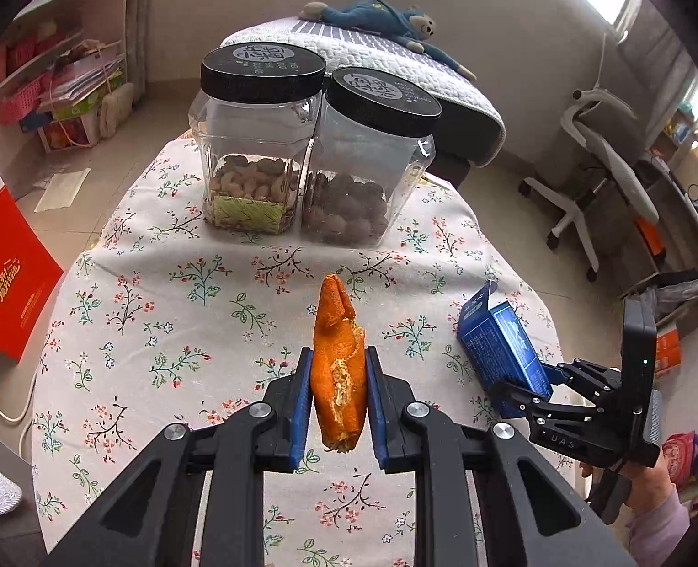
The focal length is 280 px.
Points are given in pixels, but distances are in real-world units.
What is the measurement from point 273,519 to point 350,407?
0.151 m

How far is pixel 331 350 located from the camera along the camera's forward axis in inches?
4.08

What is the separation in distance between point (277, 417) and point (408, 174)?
0.205 metres

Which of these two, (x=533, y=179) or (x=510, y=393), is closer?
(x=510, y=393)

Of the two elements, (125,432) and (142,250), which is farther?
(142,250)

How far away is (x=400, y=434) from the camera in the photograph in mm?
70

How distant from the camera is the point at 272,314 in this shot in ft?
0.748

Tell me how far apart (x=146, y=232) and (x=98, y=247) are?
0.249 feet

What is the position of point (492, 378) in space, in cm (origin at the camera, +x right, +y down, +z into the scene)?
(13.7, 8.9, 23.2)

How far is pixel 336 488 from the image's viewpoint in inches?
6.74

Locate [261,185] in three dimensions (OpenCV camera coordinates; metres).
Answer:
(-0.074, -0.083, 0.220)

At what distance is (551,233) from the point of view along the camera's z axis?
3.014ft

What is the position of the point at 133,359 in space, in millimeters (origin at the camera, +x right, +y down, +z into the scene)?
(-173, 60, 171)

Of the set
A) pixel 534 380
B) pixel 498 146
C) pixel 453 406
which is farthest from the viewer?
pixel 498 146

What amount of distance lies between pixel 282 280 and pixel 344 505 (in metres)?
0.197

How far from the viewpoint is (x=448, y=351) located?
0.844 feet

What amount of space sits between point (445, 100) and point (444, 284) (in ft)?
1.124

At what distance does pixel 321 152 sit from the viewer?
19.7cm

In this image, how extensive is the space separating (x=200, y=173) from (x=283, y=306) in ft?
0.631

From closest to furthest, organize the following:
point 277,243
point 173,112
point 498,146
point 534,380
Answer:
point 534,380 < point 277,243 < point 498,146 < point 173,112

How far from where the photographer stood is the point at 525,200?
106.0 centimetres

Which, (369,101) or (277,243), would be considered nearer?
(369,101)

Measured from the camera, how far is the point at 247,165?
194mm
